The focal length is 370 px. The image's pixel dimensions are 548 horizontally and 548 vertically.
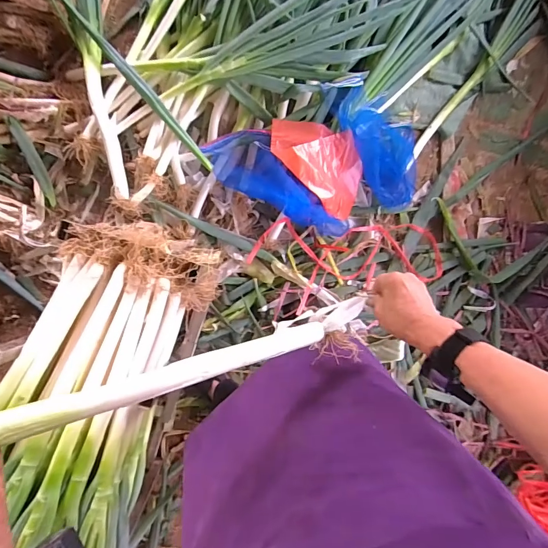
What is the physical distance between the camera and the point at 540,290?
1.155 m

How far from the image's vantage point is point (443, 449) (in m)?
0.377

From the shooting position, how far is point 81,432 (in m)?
0.656

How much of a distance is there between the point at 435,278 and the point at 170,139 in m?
0.852

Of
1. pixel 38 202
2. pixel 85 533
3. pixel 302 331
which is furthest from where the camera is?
pixel 38 202

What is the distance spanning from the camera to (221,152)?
100.8 centimetres

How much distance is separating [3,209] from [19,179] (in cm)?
9.2

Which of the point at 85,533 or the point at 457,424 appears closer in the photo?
the point at 85,533

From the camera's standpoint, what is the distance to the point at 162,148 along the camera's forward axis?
986 millimetres

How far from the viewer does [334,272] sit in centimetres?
106.7

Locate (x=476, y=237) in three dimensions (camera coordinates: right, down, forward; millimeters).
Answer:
(630, -112, 1164)

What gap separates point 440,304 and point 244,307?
599mm

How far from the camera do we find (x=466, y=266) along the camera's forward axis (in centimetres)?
112.3

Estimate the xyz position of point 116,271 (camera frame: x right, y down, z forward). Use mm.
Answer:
(-308, -6, 732)

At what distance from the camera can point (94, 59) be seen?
3.110 feet

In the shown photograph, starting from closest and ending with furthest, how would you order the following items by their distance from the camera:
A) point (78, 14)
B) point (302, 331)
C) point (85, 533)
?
point (302, 331), point (85, 533), point (78, 14)

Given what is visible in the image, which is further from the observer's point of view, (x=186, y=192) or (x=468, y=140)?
(x=468, y=140)

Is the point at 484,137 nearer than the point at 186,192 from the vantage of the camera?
No

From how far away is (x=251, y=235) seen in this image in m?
1.090

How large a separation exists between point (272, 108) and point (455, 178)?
59.9cm

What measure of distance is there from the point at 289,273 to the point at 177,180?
1.317 feet

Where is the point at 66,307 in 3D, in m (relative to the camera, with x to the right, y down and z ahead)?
(-0.401, 0.064, 0.724)

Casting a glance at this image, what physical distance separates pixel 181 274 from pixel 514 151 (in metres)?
1.100
